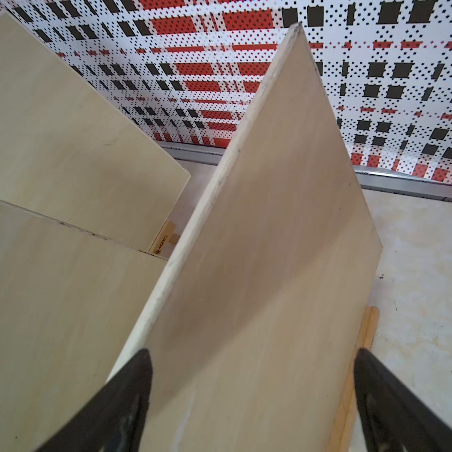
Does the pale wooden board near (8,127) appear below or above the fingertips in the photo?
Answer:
Above
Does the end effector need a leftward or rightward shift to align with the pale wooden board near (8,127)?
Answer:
Left
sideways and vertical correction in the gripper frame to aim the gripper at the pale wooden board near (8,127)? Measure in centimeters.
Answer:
Left 29.1 cm, up 4.7 cm
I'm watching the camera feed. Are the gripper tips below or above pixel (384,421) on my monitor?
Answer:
Above
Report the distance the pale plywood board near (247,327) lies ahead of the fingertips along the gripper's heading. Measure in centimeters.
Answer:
4.6 cm
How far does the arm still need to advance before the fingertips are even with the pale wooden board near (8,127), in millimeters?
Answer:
253 mm
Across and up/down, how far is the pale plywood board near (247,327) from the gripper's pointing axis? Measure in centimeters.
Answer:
Left 0.2 cm, down 3.1 cm
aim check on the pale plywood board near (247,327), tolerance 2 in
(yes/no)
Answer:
Yes
